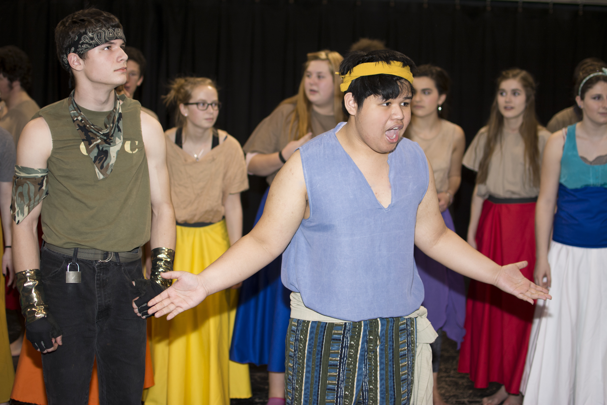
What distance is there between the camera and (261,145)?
9.99ft

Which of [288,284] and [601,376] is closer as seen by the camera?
[288,284]

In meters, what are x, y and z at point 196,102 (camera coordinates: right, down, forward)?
(-0.58, -0.54, 2.84)

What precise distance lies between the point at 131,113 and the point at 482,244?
7.32 feet

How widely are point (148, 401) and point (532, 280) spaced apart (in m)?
2.27

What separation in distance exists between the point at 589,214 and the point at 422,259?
2.85ft

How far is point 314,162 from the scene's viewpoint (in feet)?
5.26

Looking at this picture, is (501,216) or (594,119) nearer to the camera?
(594,119)

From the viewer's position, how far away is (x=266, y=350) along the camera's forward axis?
303 centimetres

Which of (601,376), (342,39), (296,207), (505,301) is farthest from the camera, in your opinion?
(342,39)

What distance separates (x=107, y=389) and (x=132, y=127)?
3.07 ft

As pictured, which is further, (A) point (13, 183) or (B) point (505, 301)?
(B) point (505, 301)

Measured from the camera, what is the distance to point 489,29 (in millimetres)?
5301

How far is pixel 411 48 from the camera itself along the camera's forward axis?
5281 millimetres

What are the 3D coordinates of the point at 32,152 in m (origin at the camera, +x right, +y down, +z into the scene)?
(-0.89, -0.16, 1.73)

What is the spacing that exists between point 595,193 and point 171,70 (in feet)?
12.5

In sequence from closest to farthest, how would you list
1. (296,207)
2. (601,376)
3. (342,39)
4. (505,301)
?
1. (296,207)
2. (601,376)
3. (505,301)
4. (342,39)

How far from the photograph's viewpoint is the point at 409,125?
3186mm

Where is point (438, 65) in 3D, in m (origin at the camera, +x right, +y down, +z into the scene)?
(1.36, -1.39, 5.33)

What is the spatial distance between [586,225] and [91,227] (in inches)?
90.0

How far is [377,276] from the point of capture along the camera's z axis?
1605 millimetres

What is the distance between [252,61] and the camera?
5.10m

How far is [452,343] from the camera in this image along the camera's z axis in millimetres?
4062
